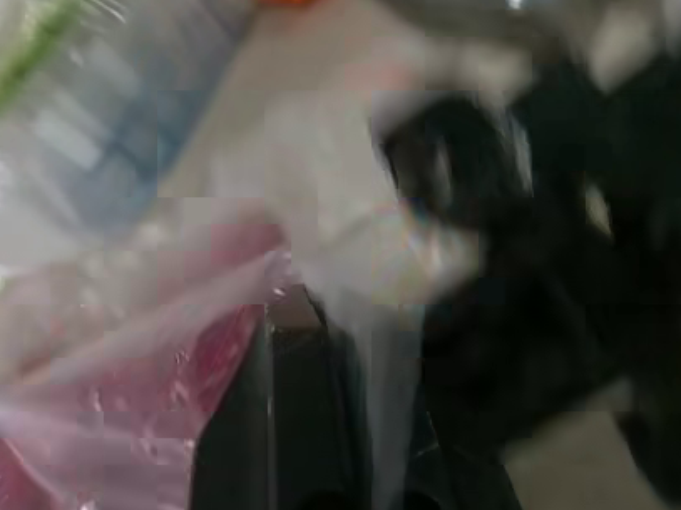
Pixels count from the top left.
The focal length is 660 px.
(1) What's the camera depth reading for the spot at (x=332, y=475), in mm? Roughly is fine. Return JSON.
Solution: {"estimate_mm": 62}
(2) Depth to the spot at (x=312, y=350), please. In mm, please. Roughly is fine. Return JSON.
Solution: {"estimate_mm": 77}
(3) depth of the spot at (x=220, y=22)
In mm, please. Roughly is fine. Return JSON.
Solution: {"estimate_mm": 397}
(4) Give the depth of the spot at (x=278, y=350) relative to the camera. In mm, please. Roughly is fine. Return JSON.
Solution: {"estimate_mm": 77}
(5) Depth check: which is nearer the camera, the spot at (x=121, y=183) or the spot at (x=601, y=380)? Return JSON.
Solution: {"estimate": "spot at (x=601, y=380)"}
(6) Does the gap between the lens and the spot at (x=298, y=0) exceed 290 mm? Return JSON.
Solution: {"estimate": true}
